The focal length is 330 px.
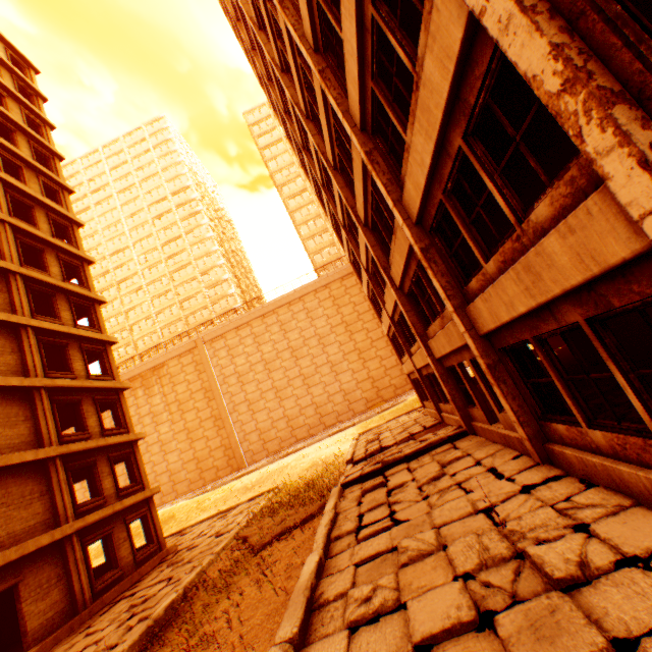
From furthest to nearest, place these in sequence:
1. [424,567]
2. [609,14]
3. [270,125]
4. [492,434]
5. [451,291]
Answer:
[270,125], [492,434], [451,291], [424,567], [609,14]

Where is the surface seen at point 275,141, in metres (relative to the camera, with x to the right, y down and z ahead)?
(-9.54, -34.97, 61.66)

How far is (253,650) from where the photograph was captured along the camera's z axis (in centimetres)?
532

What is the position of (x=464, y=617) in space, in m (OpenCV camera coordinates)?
(1.52, 3.20, 3.58)

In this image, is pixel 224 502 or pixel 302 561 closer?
pixel 302 561

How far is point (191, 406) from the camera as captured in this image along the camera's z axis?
44.0 meters

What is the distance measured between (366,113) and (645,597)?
9.27 m

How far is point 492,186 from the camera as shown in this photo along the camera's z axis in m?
4.57

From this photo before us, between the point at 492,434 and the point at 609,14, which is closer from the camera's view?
the point at 609,14

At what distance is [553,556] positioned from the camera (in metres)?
3.82

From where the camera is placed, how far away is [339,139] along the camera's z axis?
11688 millimetres

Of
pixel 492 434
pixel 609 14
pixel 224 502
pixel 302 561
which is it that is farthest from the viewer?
pixel 224 502

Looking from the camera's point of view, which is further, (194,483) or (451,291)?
(194,483)

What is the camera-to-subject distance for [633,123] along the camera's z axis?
247 cm

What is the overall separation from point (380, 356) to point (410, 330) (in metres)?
26.8

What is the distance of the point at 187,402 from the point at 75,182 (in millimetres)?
55565

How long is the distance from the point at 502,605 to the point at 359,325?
130 feet

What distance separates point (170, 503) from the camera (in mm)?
36875

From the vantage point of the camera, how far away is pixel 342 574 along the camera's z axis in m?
5.76

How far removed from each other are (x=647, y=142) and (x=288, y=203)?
60.8 m

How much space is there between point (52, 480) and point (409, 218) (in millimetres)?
16669

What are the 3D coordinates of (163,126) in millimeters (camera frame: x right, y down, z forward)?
(-32866, -40284, 65938)

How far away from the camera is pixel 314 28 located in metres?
8.62
